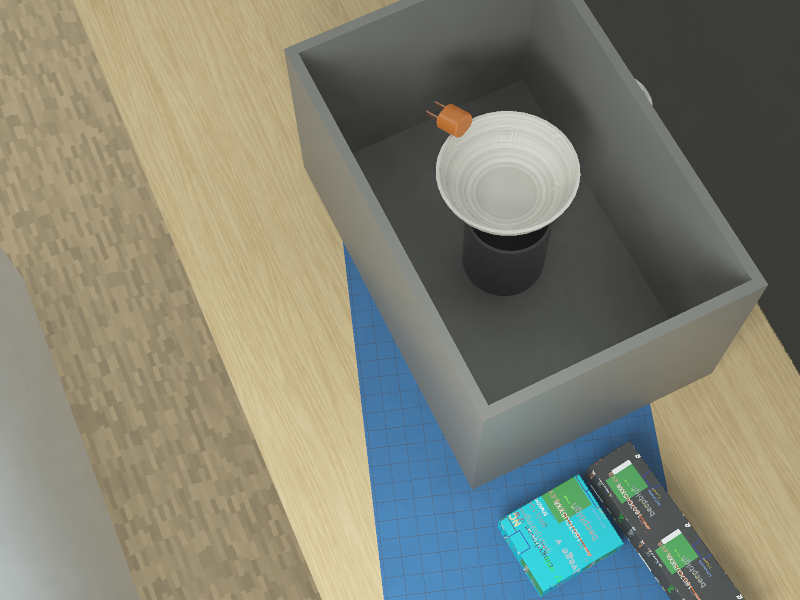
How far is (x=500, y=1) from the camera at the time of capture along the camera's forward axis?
1.23m

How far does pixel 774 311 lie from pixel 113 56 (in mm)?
1022

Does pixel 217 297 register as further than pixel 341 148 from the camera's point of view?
Yes

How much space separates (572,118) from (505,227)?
0.17 metres

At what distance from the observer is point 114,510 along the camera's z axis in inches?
83.63

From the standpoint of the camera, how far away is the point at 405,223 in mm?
1329

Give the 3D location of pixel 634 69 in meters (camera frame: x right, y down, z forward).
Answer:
(0.365, -0.359, 2.045)

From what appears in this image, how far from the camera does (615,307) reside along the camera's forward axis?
50.86 inches

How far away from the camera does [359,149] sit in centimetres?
136.0

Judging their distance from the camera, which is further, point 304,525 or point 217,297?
point 217,297

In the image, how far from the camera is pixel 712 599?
3.770 ft

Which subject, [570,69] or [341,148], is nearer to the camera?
[341,148]

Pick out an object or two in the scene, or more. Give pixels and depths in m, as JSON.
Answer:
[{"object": "bowl", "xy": [508, 173], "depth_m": 1.230}]

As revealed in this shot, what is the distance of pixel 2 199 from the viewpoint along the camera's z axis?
2.34 m

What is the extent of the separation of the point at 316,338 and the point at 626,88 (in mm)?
385

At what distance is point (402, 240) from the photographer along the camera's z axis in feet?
4.34

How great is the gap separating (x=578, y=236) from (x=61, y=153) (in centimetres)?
133.1

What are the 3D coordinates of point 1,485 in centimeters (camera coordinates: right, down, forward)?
(-41.7, 19.4, 137.3)
